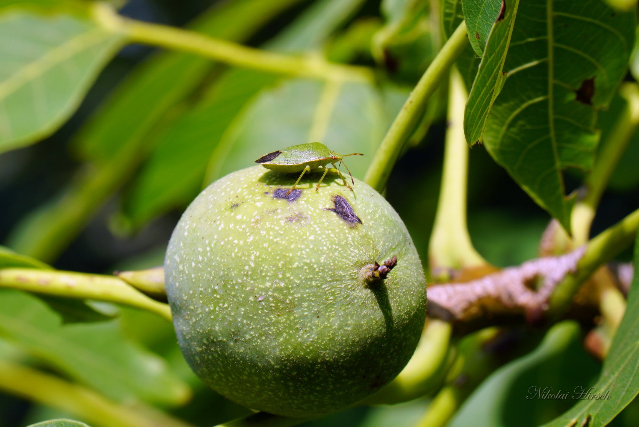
Depth ordering question: the stink bug located at (306, 160) in front of the green branch located at (228, 50) relative to the camera?
=> Yes
At what distance from the camera does the unripe walnut husk appear in cm? Answer in a sentence.
=> The photo places the unripe walnut husk at a depth of 13.2 centimetres.
Is the yellow-green stem located at (453, 192) set back farther from the camera than pixel (79, 58)?
=> No
Where along the depth axis is the brown twig, counting from the camera in cm? Answer in a sentence.
=> Judging by eye, the brown twig is 17.4 centimetres from the camera.
How far away does pixel (27, 81) sit from the point where this was shot in cm? Answer in a sentence.
=> Along the camera's viewing axis, pixel (27, 81) is 21.9 centimetres out.
What's the depth to pixel (344, 319) in cm? Answer in a sentence.
=> From the lens, pixel (344, 319) is about 13.2 centimetres away.
